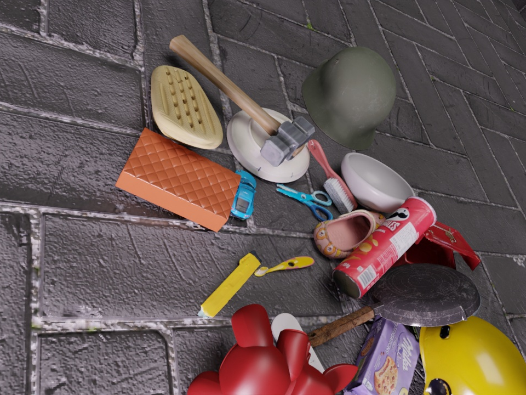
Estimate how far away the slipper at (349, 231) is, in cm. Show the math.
Opposite edges: (315, 243), (385, 219)
True size parallel to the image plane ≈ 14.5 cm
Size in pixels = √((385 − 315)² + (243 − 219)²) = 74 px
Focal length ≈ 500 px
Distance = focal length × true size ÷ size in pixels = 500 × 14.5 ÷ 74 = 98.0 cm
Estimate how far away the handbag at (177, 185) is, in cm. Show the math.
Opposite edges: (128, 158), (231, 208)
True size parallel to the image plane ≈ 18.4 cm
Size in pixels = √((231 − 128)² + (208 − 158)²) = 114 px
Distance = focal length × true size ÷ size in pixels = 500 × 18.4 ÷ 114 = 80.7 cm
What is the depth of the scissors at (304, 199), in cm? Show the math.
Opposite edges: (281, 183), (332, 219)
True size parallel to the image plane ≈ 12.2 cm
Size in pixels = √((332 − 281)² + (219 − 183)²) = 62 px
Distance = focal length × true size ÷ size in pixels = 500 × 12.2 ÷ 62 = 98.4 cm
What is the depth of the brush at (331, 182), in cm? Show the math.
Opposite edges: (307, 142), (351, 211)
True size parallel to the image plane ≈ 16.5 cm
Size in pixels = √((351 − 307)² + (211 − 142)²) = 82 px
Distance = focal length × true size ÷ size in pixels = 500 × 16.5 ÷ 82 = 100.6 cm
